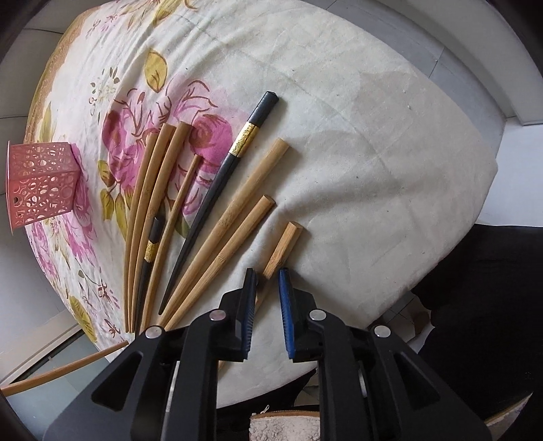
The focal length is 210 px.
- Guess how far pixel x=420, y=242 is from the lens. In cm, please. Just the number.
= 9.7
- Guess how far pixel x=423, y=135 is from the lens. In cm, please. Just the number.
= 8.3
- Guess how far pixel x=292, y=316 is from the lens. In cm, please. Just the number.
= 7.8
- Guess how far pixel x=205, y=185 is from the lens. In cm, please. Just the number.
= 12.3
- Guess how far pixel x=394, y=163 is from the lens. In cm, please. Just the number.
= 9.2
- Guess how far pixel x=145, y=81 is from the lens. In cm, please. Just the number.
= 11.6
